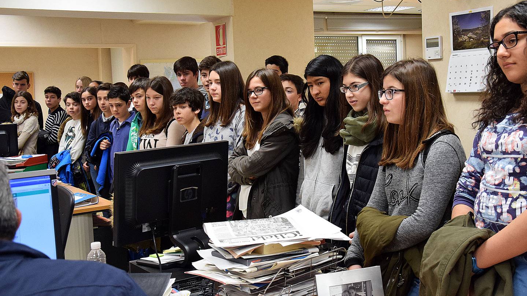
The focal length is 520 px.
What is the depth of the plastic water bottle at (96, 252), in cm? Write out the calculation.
Opposite edges: (97, 241), (97, 261)
True size ~ 7.3 cm
Size in pixels = 261 - 241 = 20 px
Depth = focal length * true size / size in pixels = 520 * 7.3 / 20 = 189.8 cm
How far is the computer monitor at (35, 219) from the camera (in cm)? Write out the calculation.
Opposite edges: (43, 170), (52, 258)
True size ~ 25.9 cm
Size in pixels = sqrt((52 - 43)**2 + (258 - 170)**2) = 88 px
Depth = focal length * true size / size in pixels = 520 * 25.9 / 88 = 153.0 cm
